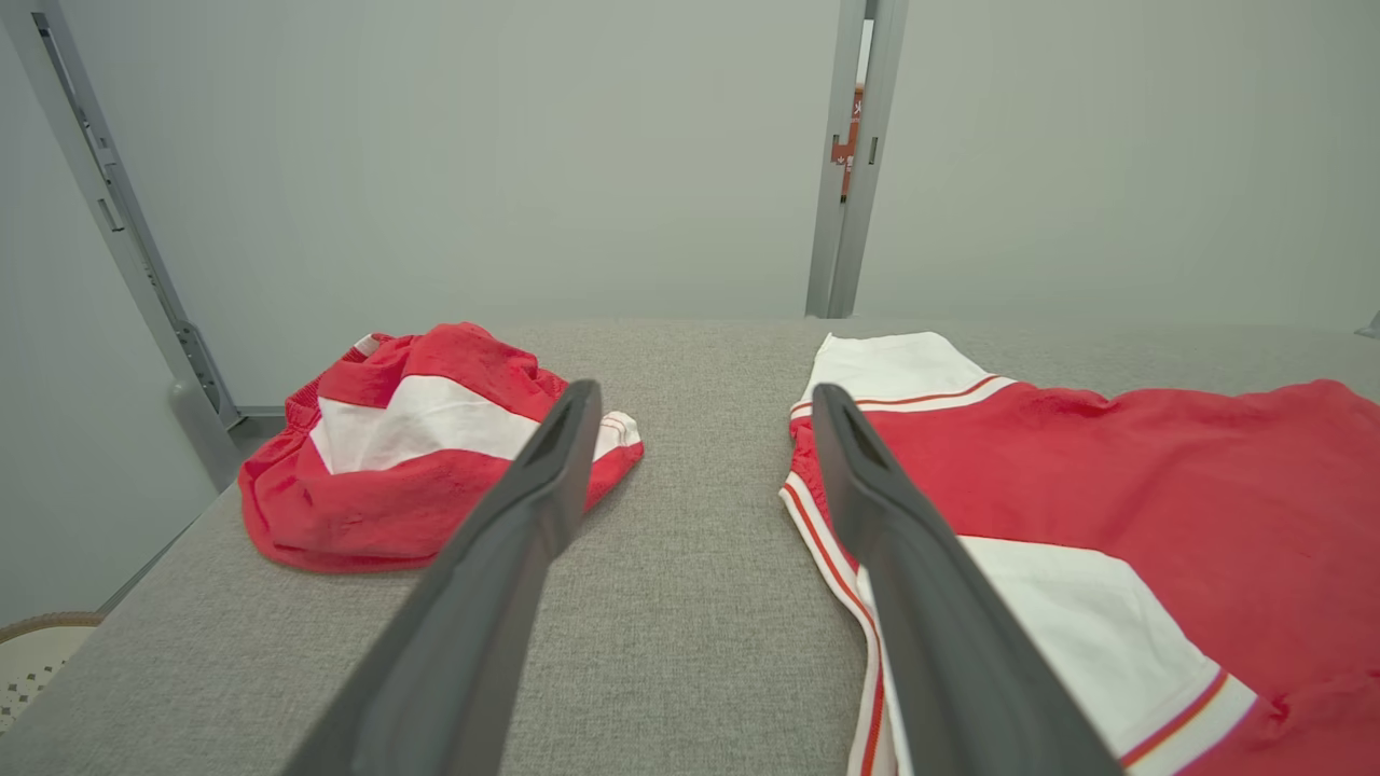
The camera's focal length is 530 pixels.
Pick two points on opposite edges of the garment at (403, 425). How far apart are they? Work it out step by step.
Actual size ≈ 14.5 cm
Endpoints: (292, 565), (481, 329)
Size in the image = √((481 - 292)² + (565 - 329)²) = 302 px
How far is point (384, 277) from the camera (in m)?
0.77
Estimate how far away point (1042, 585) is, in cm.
21.5
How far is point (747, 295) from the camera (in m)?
0.80
